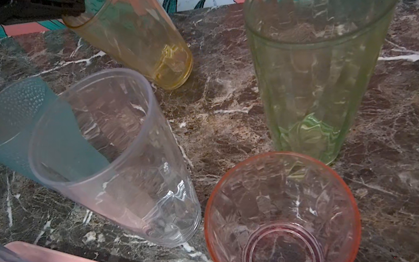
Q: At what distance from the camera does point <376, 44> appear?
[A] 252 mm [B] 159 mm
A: [B] 159 mm
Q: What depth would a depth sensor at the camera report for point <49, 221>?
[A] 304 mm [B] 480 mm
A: [A] 304 mm
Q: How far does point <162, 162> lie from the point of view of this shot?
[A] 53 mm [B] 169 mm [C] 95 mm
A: [B] 169 mm
